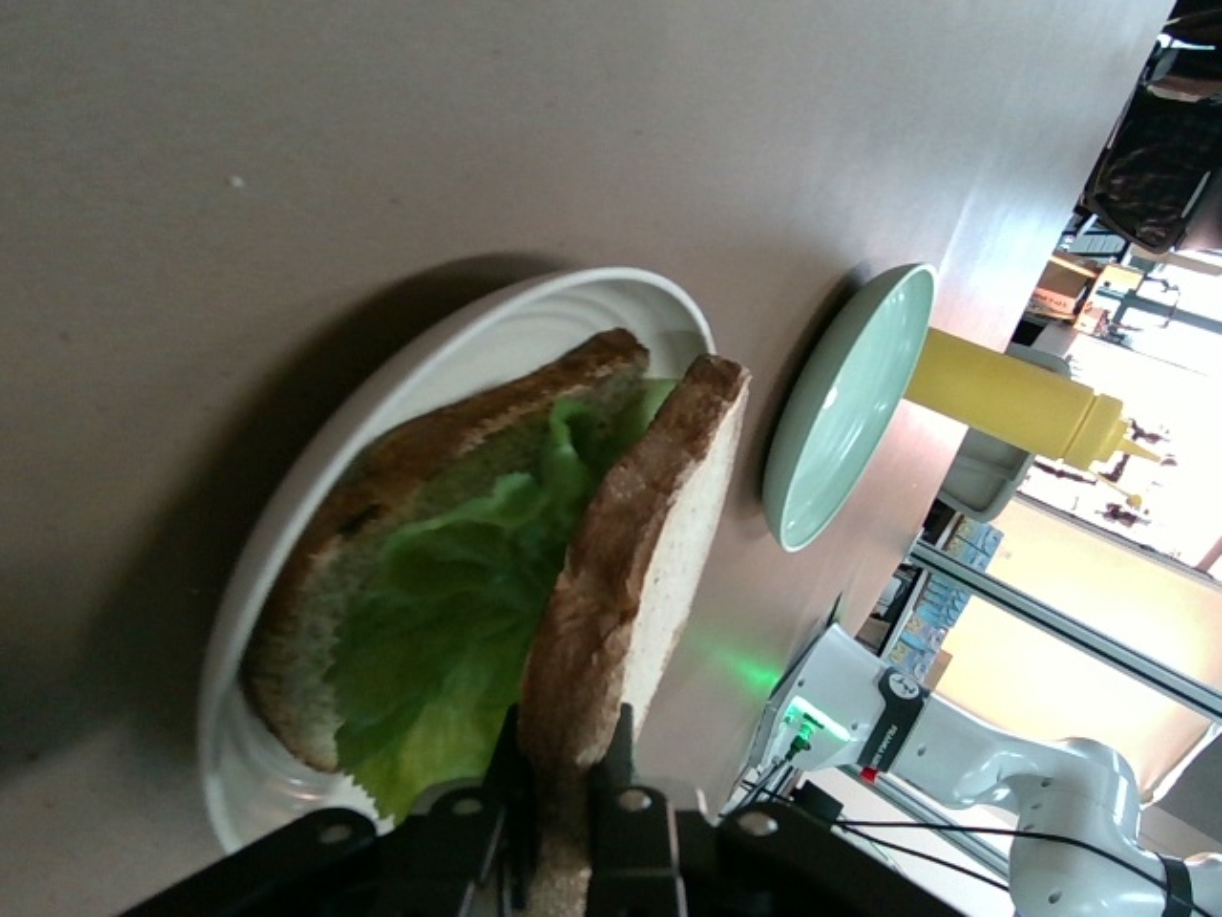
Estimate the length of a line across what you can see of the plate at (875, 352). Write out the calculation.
Real size ≈ 17.2 cm
Edge pixels: (777, 539), (907, 266)
Apparent size = √((907 − 777)² + (539 − 266)²) = 302 px
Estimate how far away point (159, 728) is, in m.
0.169
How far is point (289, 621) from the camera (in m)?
0.160
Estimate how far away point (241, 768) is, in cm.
17.4
